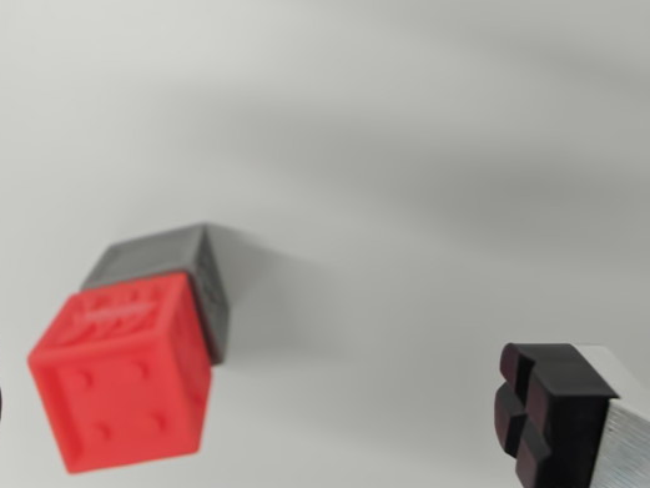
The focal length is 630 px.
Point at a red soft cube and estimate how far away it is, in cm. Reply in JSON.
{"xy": [121, 372], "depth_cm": 23.5}
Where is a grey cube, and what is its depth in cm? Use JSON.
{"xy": [182, 250], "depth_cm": 29.9}
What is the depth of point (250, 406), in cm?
35.9
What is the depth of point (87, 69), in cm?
31.1
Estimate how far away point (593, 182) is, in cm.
32.0
